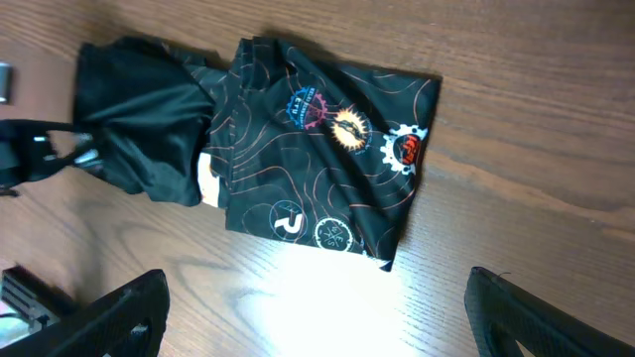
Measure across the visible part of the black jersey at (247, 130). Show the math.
Actual size ≈ 19.7 cm
Edge pixels: (226, 215), (270, 39)
Size in pixels = √((270 - 226)² + (215 - 39)²) = 181 px
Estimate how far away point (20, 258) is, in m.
0.58
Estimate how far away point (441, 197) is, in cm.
29.4
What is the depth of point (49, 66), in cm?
49.0
